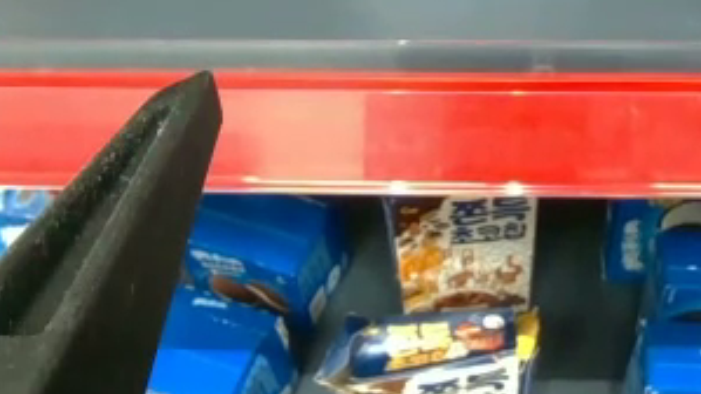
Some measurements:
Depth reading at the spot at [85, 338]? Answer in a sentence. The estimated depth of the spot at [85, 338] from the camera is 86 mm.
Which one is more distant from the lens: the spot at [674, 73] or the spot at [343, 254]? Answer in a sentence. Between the spot at [674, 73] and the spot at [343, 254], the greater distance from the camera belongs to the spot at [343, 254].
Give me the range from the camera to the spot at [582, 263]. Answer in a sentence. The image puts the spot at [582, 263] at a depth of 613 mm.
